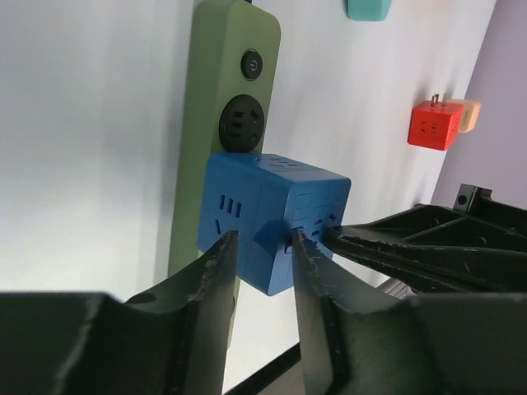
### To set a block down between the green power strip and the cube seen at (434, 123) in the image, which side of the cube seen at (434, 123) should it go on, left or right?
left

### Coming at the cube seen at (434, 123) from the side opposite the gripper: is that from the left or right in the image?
right

